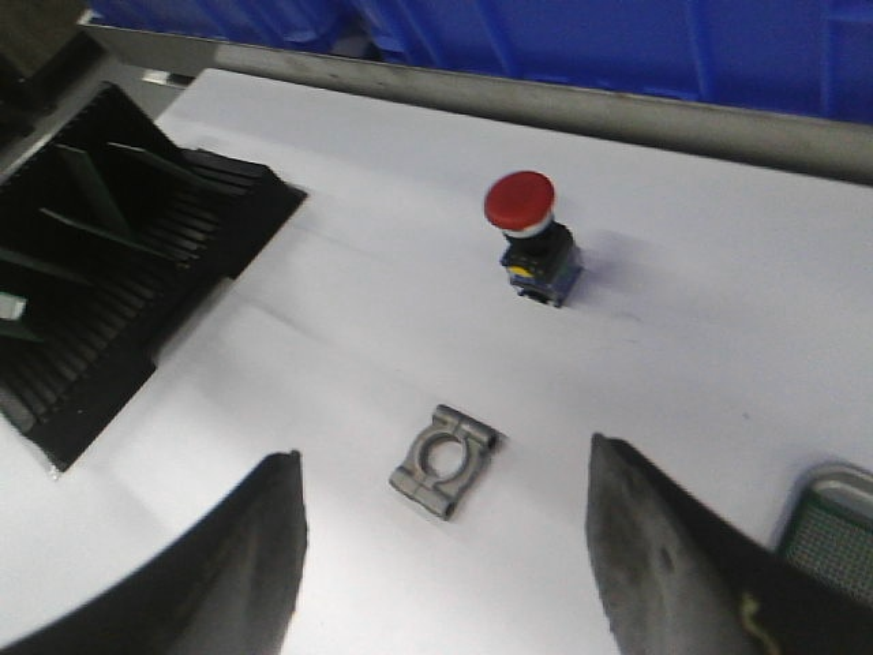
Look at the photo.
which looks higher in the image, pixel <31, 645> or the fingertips The fingertips.
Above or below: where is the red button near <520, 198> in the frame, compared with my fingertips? Above.
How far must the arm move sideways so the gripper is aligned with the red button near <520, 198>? Right 1.6 in.
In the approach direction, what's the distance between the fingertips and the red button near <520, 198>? 9.7 in.
